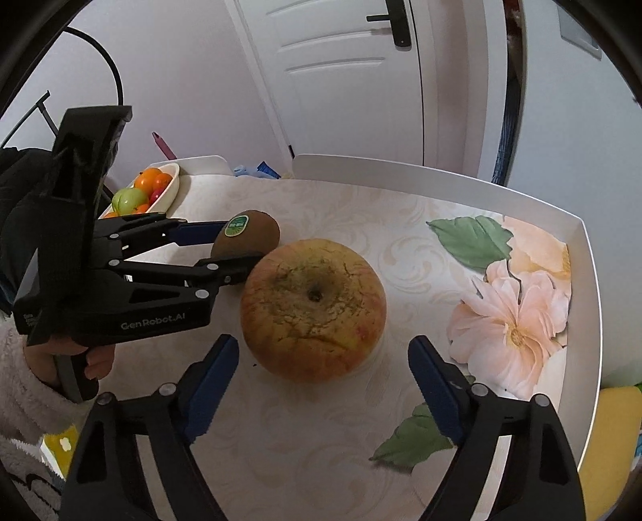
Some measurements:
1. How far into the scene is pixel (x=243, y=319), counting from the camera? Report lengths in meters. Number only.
0.101
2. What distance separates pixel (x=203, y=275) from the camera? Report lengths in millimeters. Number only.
123
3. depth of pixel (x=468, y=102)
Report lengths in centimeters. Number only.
63.4
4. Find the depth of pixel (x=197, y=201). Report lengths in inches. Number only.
11.2
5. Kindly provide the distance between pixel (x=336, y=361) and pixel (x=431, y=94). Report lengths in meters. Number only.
1.032
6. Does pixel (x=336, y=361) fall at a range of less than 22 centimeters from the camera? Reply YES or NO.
YES
